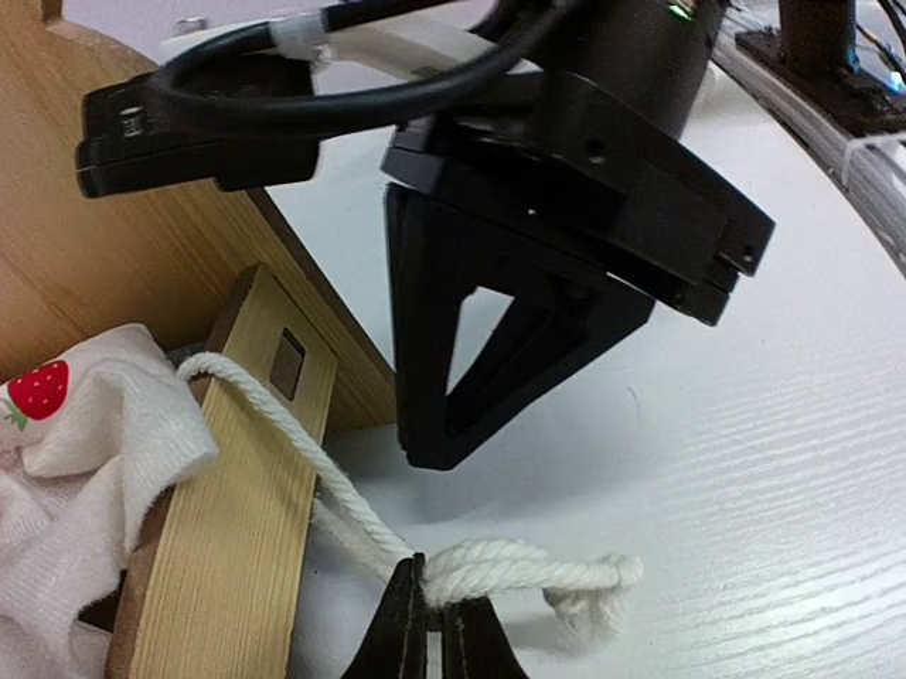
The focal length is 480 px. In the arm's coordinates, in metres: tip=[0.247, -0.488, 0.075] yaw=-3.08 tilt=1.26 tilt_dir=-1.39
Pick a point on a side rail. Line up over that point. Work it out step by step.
Side rail: pixel (227, 538)
Going straight down, the gripper lands at: (510, 628)
Gap right in the image: about -0.050 m
Gap up in the image: about 0.008 m
Image right, in the arm's axes = (cos(yaw), sin(yaw)) = (cos(-3.08), sin(-3.08)) = (-0.998, -0.062)
Image up, in the arm's axes = (-sin(yaw), cos(yaw)) = (0.062, -0.998)
Move = gap right * image right + gap up * image up = -0.050 * (-0.998, -0.062) + 0.008 * (0.062, -0.998) = (0.050, -0.005) m
Target = tip + move = (0.247, -0.488) + (0.050, -0.005) = (0.297, -0.493) m
Length of the move = sqrt(0.050^2 + (-0.005)^2) = 0.050 m
Lined up already (within 0.02 m)? 0.050 >= 0.02, so no
